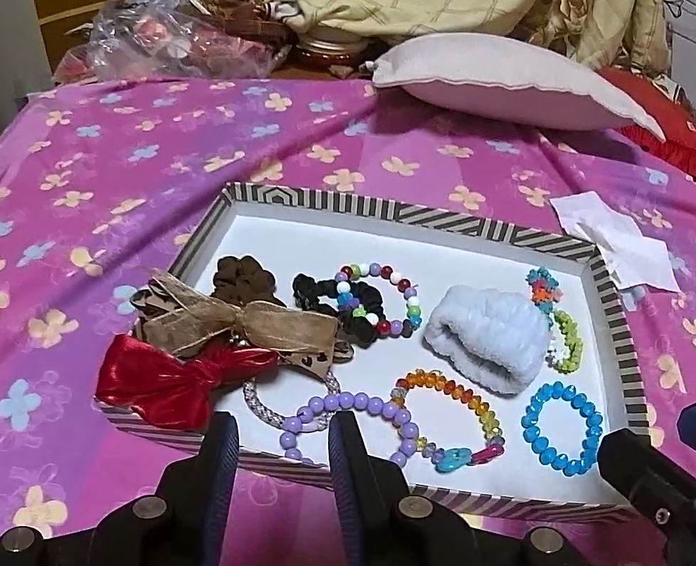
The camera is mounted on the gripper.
sensor-to-pixel (235, 294) distance (inches):
11.6
pixel (291, 383) observed depth (inches):
10.5
lens-to-pixel (154, 352) distance (inches):
9.1
point-to-point distance pixel (291, 383)–pixel (154, 352) (inches):
3.4
more distant of pixel (444, 554) / pixel (575, 273):
pixel (575, 273)
range to pixel (198, 194) (inches):
15.0
pixel (291, 206) ↔ pixel (235, 294) distance (inches):
4.4
